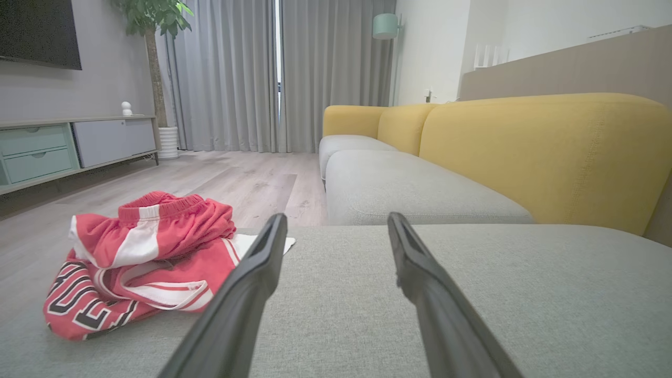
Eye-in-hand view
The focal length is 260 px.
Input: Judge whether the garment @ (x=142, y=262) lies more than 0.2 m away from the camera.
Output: Yes
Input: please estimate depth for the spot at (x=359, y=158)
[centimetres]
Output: 129.0 cm from the camera.
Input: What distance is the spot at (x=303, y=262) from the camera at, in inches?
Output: Close to 14.0 in.
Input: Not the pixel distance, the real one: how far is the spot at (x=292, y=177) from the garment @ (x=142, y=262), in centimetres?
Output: Roughly 211.4 cm in a straight line.
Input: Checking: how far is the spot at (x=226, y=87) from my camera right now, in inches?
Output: Roughly 134.9 in from the viewpoint.
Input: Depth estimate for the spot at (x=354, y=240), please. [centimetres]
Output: 43.3 cm from the camera.
